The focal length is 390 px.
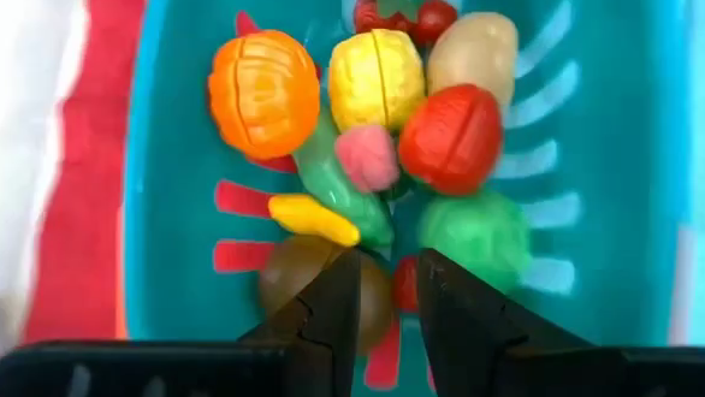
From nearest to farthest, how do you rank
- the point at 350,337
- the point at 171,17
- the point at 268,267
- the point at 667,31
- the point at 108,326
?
the point at 350,337
the point at 667,31
the point at 171,17
the point at 268,267
the point at 108,326

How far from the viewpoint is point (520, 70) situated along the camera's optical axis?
0.198 m

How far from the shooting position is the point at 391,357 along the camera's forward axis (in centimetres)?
17.0

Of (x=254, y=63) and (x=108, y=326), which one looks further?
(x=108, y=326)

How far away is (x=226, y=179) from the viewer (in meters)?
0.172

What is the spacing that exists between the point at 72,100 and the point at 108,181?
0.190 feet

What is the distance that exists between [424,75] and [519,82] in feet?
0.165

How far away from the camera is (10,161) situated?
0.252 meters

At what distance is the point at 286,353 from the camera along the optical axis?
34 millimetres

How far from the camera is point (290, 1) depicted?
0.660 feet

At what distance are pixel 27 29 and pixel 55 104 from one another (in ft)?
0.202

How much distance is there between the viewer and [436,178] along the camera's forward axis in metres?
0.159

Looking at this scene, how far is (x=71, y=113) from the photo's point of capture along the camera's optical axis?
240 mm

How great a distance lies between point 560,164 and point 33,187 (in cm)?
30.3

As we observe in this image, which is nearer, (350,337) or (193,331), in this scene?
(350,337)

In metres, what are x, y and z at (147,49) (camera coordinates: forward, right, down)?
(0.130, -0.069, -0.050)

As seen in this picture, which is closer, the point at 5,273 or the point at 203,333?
the point at 203,333

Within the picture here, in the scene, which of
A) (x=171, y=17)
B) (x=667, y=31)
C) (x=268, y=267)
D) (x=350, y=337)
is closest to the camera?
(x=350, y=337)

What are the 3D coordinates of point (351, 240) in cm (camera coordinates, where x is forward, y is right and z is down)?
(17.5, 0.0, 1.9)

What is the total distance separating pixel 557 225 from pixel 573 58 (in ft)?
0.225

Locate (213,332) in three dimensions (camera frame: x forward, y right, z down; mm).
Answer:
(147, -53, 51)

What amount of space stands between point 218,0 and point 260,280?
121mm

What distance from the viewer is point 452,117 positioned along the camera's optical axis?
0.155 meters
